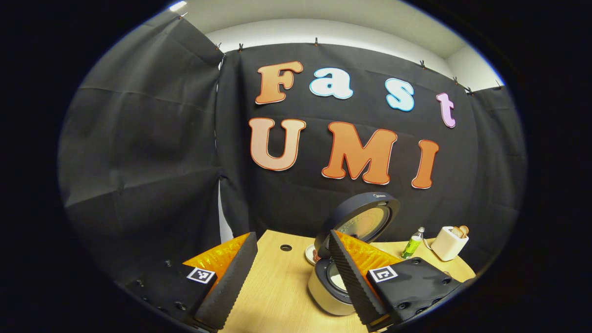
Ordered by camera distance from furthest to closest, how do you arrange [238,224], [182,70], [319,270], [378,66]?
[238,224]
[378,66]
[182,70]
[319,270]

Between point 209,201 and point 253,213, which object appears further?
point 253,213

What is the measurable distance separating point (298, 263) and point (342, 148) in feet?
2.137

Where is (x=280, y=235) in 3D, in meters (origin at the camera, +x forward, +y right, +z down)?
(0.806, -0.084, 0.443)

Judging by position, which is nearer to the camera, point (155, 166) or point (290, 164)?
point (155, 166)

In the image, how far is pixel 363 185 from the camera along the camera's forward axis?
0.752 m

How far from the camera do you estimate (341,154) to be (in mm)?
763

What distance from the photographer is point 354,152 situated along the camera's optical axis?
0.743 metres

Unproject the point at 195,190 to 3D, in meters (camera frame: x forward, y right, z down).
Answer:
(0.699, -0.532, 0.147)

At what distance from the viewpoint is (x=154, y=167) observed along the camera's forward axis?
1.441 feet

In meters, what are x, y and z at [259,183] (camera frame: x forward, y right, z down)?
(0.936, -0.223, 0.118)

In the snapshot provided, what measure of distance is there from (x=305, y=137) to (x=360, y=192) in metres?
0.433

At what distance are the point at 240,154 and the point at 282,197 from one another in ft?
1.351

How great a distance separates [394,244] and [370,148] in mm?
647

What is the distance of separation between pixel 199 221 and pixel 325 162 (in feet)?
2.662

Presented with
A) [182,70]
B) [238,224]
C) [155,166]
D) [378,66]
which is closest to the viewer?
[155,166]

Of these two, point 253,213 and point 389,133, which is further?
point 253,213

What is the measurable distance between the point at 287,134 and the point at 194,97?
595mm

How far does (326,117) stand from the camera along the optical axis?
30.09 inches

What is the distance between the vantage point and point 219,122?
0.893 m

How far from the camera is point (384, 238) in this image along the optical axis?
0.735m

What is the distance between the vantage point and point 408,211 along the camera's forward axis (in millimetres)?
683

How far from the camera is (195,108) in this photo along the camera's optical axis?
2.253 ft
